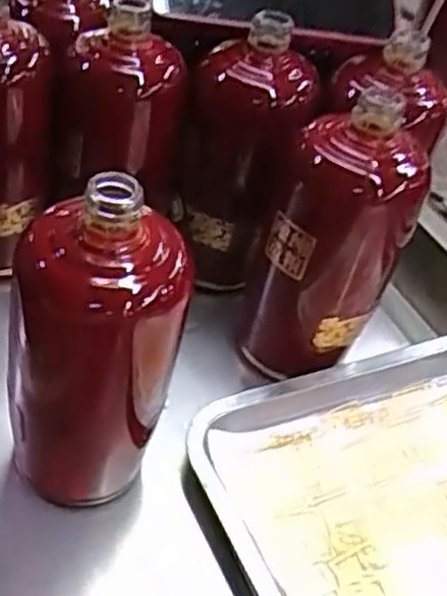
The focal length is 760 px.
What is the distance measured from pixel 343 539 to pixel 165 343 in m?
0.16

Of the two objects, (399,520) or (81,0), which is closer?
(399,520)

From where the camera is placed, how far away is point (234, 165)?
1.746ft

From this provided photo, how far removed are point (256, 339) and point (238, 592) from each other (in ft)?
0.60

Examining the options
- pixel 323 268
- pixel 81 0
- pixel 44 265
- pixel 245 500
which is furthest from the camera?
pixel 81 0

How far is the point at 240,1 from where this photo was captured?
1.708 feet

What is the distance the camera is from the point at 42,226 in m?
0.35

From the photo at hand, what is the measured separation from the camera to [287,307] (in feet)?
1.68

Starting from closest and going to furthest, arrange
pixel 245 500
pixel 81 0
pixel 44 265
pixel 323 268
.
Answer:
pixel 44 265 < pixel 245 500 < pixel 323 268 < pixel 81 0

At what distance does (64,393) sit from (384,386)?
0.724ft

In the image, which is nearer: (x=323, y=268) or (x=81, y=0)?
(x=323, y=268)

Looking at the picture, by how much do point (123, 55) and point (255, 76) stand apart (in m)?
0.09

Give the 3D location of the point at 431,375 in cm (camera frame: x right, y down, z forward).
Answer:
(13.6, 5.3, 52.9)

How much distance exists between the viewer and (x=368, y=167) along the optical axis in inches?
17.28

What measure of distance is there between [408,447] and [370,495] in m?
0.05

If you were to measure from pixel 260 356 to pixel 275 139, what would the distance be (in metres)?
0.15

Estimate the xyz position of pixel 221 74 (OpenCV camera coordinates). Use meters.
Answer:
(-0.003, -0.145, 0.508)

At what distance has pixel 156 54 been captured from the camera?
0.49 metres

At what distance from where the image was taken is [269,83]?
1.630 feet

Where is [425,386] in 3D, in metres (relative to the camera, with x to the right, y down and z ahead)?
(0.131, 0.060, 0.523)

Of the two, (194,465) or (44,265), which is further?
(194,465)

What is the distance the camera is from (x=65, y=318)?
1.087ft

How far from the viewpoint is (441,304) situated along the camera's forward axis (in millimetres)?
624
